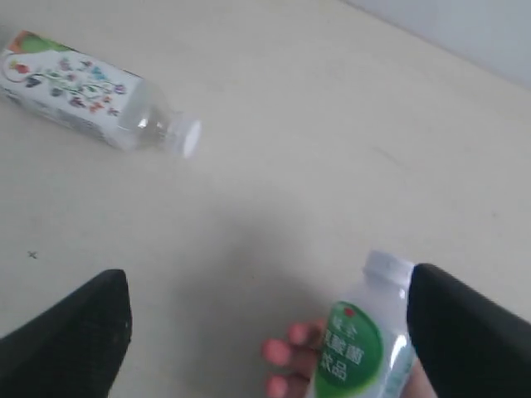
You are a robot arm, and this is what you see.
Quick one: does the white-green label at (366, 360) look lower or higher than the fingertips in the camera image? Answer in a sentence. The white-green label at (366, 360) is lower in the camera image.
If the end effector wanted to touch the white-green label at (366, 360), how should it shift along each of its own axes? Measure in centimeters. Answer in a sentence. For the jaws to reach the white-green label at (366, 360), they need to travel 4.9 cm right, 7.9 cm down and 5.7 cm forward.
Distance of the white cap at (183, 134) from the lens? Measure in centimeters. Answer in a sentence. The white cap at (183, 134) is at a depth of 35.4 cm.
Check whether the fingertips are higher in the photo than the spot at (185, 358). Yes.
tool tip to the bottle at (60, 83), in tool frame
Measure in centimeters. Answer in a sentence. The arm brings its fingertips to the bottle at (60, 83) by translating the gripper 16.8 cm left, 3.1 cm up and 25.1 cm forward.
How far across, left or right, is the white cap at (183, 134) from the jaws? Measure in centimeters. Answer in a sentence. The side-to-side move that centers the gripper on the white cap at (183, 134) is 6.8 cm left.
